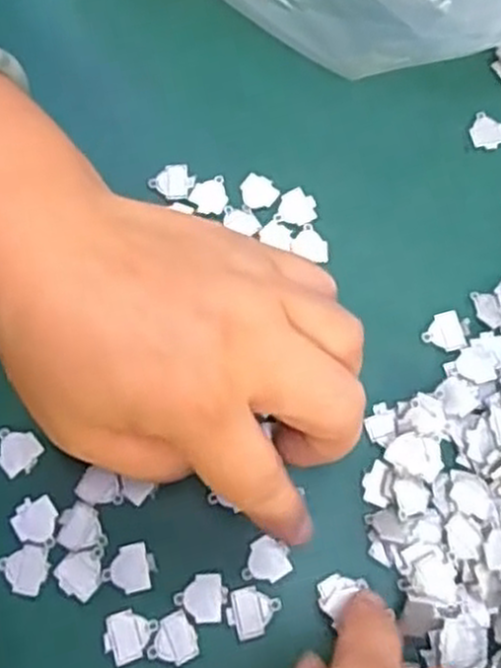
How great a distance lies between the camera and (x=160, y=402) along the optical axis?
209 mm

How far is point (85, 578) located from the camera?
26.1cm

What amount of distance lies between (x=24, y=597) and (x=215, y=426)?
0.318 feet

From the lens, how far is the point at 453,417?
274 mm

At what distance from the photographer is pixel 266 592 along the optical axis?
26.4 cm

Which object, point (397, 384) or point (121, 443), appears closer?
point (121, 443)

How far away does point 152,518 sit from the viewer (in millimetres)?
266

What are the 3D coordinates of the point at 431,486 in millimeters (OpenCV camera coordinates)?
(61, 50, 270)

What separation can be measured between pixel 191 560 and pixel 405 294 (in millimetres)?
119

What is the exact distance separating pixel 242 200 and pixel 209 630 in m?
0.147

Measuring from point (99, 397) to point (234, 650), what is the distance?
0.100m

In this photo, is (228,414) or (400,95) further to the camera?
(400,95)

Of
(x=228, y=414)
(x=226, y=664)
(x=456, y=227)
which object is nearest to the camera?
(x=228, y=414)

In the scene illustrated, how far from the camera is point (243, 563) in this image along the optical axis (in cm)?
26.5

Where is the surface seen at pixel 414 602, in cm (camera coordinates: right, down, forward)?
(5.2, 8.2, 25.6)

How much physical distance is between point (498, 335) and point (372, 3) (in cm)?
13.4

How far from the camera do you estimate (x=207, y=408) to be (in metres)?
0.209

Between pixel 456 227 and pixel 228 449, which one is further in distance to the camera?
pixel 456 227

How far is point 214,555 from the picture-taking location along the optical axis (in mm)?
265

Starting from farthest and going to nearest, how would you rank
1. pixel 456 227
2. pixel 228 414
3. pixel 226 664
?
pixel 456 227, pixel 226 664, pixel 228 414

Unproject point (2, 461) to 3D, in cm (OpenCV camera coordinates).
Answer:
(-8.3, 4.1, 26.7)

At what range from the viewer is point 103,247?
215 millimetres

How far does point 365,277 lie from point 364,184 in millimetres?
37
